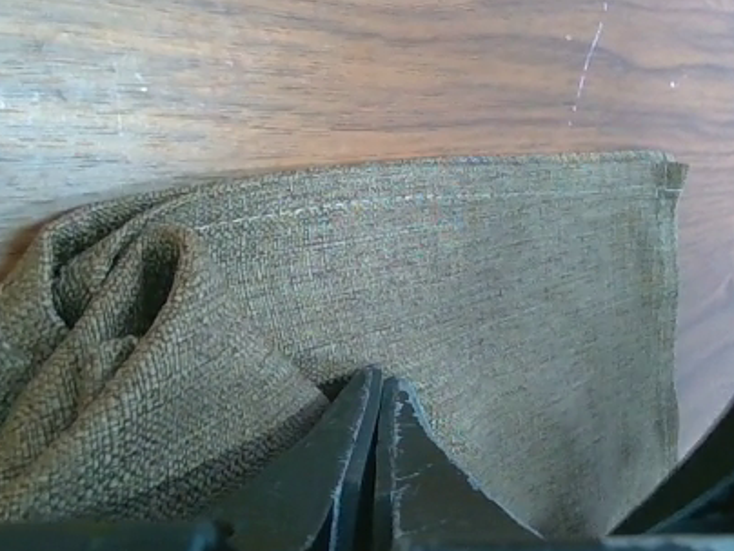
1. Where in the image can you see the thin olive-brown cloth napkin?
(464, 275)
